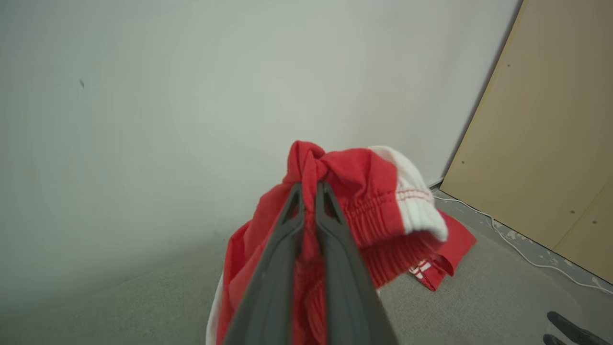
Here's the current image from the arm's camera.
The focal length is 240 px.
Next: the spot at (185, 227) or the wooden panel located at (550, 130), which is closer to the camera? Should be the spot at (185, 227).
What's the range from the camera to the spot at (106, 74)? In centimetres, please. The camera is 30.6 centimetres from the spot at (106, 74).
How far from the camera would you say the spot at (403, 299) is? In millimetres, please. About 352 millimetres.
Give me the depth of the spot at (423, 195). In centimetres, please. About 8.8 centimetres.
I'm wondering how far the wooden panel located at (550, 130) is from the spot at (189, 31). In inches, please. My estimate is 48.9 inches.
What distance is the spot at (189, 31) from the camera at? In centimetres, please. Roughly 34.4 centimetres.
